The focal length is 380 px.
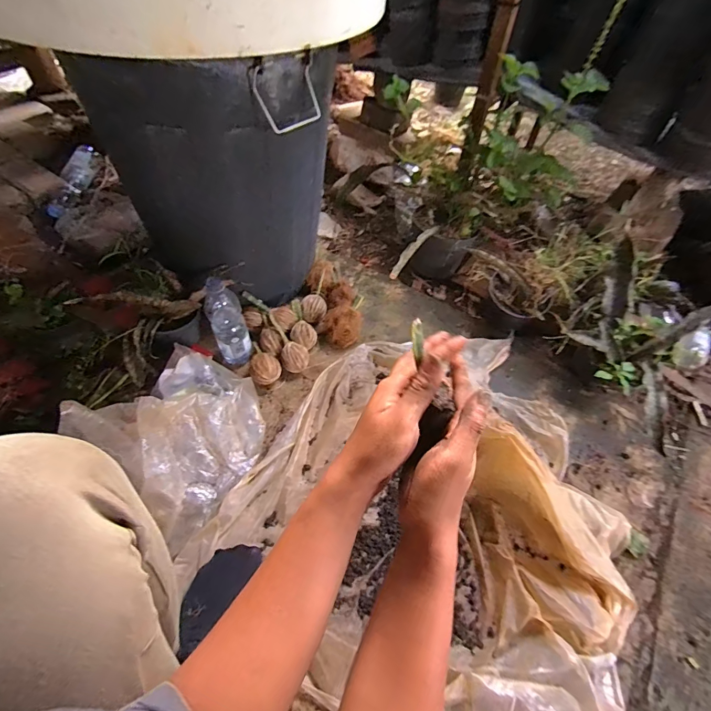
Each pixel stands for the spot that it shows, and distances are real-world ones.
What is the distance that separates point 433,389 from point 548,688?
536 mm

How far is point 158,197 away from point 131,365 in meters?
0.316

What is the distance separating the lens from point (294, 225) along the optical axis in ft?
2.581

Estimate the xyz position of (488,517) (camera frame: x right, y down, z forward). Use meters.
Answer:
(0.243, 0.296, 0.701)

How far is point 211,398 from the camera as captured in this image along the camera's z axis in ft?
2.369

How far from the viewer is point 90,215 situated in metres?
1.065

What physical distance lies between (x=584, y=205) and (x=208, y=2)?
1.376 meters

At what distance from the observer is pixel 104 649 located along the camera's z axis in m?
0.255

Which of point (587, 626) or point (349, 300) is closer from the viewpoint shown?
point (587, 626)

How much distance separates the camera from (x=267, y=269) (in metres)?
0.836

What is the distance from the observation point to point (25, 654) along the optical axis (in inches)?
8.98

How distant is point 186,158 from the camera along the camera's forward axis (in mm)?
601

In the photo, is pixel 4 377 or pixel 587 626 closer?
pixel 587 626

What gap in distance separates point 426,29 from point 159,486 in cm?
134.0

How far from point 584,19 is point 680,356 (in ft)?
2.850

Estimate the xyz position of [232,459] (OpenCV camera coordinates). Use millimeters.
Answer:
(-224, 188, 693)

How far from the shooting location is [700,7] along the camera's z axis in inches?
31.25

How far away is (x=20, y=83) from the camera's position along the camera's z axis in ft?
4.770

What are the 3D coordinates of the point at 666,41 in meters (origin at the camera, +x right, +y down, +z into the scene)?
(0.689, -0.698, 0.855)

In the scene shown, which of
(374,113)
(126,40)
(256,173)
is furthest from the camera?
(374,113)

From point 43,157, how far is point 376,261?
1.256m

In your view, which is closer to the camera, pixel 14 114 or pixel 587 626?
pixel 587 626

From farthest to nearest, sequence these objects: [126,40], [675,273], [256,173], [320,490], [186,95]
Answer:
[675,273]
[256,173]
[186,95]
[126,40]
[320,490]
